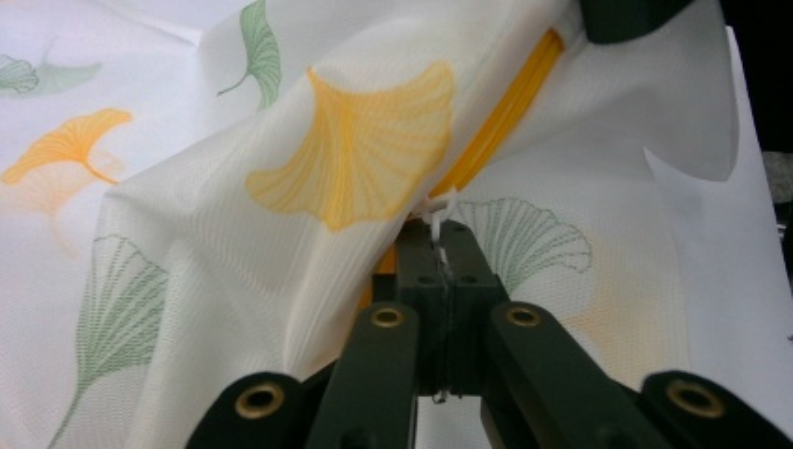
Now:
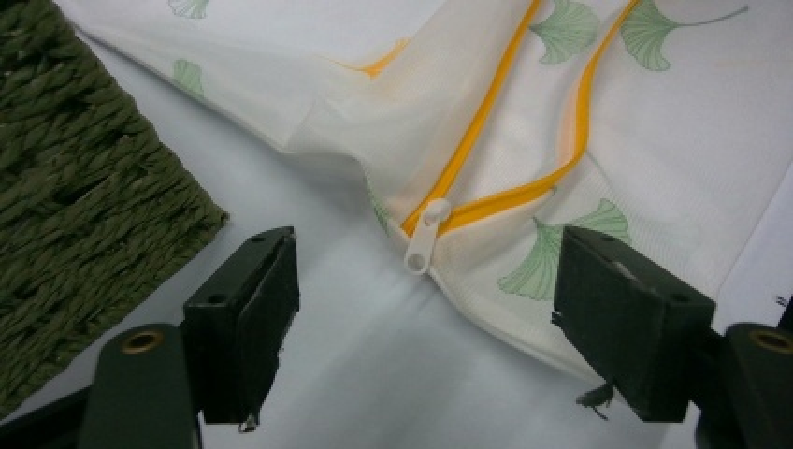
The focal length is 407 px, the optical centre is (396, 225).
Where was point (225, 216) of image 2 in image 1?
out of view
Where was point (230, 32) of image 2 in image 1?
out of view
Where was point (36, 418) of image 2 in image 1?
on the gripper
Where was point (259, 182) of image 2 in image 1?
out of view
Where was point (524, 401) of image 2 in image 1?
out of view
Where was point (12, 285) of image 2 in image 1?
out of view
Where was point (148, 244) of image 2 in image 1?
out of view
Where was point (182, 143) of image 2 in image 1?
out of view
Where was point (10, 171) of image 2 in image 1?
out of view
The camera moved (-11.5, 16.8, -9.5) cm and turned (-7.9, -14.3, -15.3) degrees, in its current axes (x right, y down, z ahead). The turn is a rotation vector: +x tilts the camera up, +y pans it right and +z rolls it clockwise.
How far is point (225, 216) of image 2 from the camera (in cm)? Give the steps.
Match in image 1: out of view, so can't triangulate
Estimated depth: about 15.6 cm
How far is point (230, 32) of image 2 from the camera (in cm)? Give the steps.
Match in image 1: out of view, so can't triangulate
Estimated depth: about 21.6 cm
